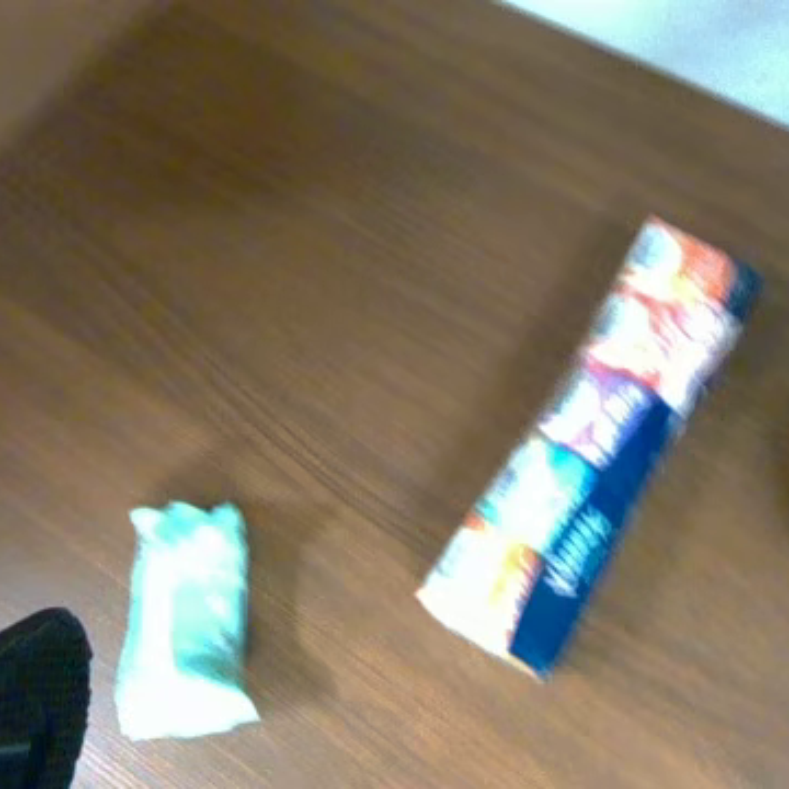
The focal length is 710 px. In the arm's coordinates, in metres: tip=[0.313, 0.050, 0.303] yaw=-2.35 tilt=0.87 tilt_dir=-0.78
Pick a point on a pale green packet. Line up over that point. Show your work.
Pale green packet: at (180, 698)
Where the gripper would land: (480, 695)
Gap right in the picture ≈ -0.145 m
Gap up in the picture ≈ -0.004 m
Picture right, in the arm's axes = (cos(yaw), sin(yaw)) = (cos(-2.35), sin(-2.35)) = (-0.703, -0.711)
Picture up, in the arm's axes = (-sin(yaw), cos(yaw)) = (0.711, -0.703)
Move = gap right × picture right + gap up × picture up = -0.145 × (-0.703, -0.711) + (-0.004) × (0.711, -0.703) = (0.099, 0.106) m
New position = tip + move = (0.313, 0.050) + (0.099, 0.106) = (0.412, 0.156) m
Distance to move = √(0.099² + 0.106²) = 0.145 m
Lined up before the move (within 0.02 m)? 0.145 ≥ 0.02, so no
